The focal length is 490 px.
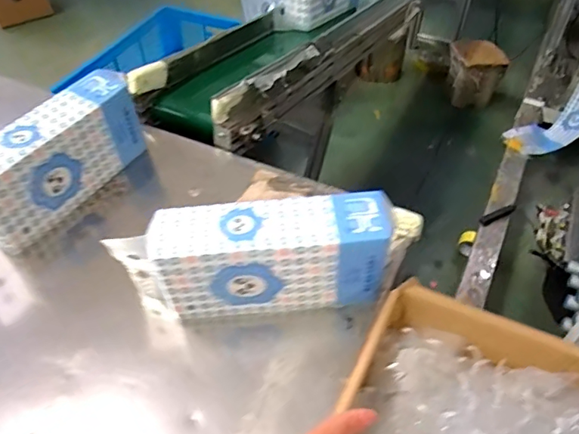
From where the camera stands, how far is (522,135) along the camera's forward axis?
7.964 ft

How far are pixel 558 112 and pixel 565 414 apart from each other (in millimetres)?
2380

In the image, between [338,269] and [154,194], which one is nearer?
[338,269]

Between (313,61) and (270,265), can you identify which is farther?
(313,61)

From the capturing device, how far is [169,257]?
0.670 meters

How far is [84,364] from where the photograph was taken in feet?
2.460

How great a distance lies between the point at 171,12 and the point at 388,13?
1121 millimetres

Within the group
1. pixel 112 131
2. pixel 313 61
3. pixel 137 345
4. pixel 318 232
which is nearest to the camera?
pixel 318 232

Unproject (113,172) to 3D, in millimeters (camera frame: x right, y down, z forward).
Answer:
(-361, -92, 1007)

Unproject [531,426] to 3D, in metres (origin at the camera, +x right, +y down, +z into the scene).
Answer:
(0.301, 0.261, 0.613)

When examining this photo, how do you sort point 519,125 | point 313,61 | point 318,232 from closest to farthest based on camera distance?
1. point 318,232
2. point 313,61
3. point 519,125

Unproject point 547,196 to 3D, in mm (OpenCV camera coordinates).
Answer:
(1362, -106, 2602)

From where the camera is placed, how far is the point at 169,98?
1.191 metres

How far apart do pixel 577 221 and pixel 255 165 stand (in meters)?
1.508

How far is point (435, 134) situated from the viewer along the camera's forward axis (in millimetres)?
2665

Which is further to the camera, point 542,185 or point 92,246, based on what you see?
point 542,185

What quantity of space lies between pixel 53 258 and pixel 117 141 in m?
0.257

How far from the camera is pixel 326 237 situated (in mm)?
659

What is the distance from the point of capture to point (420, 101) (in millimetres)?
2714

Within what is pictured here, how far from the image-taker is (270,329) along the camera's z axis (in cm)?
78.7

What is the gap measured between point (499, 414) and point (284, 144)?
6.740 feet

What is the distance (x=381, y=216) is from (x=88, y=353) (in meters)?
0.494

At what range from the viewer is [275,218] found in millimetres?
691
